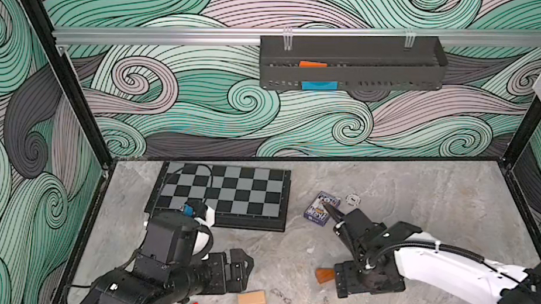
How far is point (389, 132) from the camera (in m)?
1.213
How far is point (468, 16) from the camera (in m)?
0.956
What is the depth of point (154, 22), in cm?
96.2
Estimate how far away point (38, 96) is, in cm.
95.6
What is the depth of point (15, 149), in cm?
87.5
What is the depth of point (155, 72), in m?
1.074
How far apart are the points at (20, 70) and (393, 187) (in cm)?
92.8
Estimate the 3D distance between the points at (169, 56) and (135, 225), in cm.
43.3
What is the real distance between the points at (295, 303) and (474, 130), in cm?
72.2
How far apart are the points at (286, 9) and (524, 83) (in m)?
0.641
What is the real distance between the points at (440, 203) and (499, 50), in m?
0.399
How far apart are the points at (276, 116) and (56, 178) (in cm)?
57.6
